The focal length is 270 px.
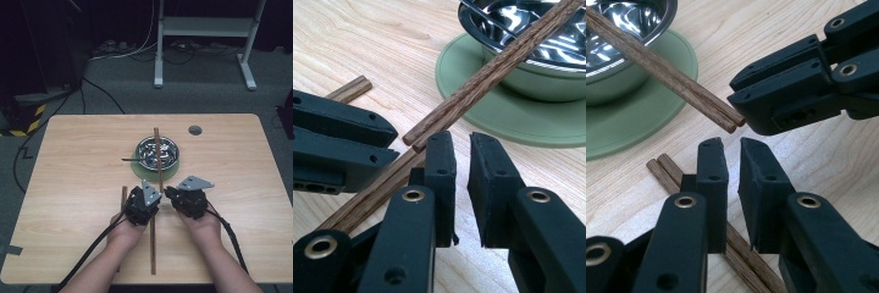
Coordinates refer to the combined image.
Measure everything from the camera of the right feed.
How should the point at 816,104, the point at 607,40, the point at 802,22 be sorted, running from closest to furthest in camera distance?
the point at 816,104 → the point at 607,40 → the point at 802,22

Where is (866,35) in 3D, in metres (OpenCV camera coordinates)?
(0.051, -0.043, 0.108)

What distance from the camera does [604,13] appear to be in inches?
8.46

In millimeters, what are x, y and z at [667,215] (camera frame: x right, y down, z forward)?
(-15, 16, 60)

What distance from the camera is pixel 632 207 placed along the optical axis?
0.481 ft

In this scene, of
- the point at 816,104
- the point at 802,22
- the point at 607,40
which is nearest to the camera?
the point at 816,104

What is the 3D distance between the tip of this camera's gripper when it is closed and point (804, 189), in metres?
0.057

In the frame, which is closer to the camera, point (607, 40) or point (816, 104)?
point (816, 104)

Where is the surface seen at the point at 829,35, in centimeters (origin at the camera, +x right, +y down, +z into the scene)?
(3.7, -4.3, 10.7)

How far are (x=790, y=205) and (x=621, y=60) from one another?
12.4cm

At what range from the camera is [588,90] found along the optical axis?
16.2cm

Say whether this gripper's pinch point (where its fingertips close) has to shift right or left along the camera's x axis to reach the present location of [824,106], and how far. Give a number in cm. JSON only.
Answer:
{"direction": "right", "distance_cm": 3.5}

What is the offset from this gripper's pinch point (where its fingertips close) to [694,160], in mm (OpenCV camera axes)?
(-22, 1, 50)

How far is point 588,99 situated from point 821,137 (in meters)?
0.155

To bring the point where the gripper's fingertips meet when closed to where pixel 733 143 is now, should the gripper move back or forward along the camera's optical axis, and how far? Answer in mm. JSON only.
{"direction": "forward", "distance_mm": 56}

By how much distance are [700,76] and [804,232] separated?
0.172 metres

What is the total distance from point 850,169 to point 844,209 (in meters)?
0.025

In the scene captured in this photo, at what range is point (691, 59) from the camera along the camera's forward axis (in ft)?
0.710

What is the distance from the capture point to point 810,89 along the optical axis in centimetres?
9.7

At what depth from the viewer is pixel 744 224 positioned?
139 millimetres

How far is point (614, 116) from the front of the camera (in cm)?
18.2

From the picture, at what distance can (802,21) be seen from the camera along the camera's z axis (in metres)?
0.246

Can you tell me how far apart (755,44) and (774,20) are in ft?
0.136

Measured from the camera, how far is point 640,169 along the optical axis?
16.1 centimetres

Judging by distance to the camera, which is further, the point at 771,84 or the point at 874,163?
the point at 874,163

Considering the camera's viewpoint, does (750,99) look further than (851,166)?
No
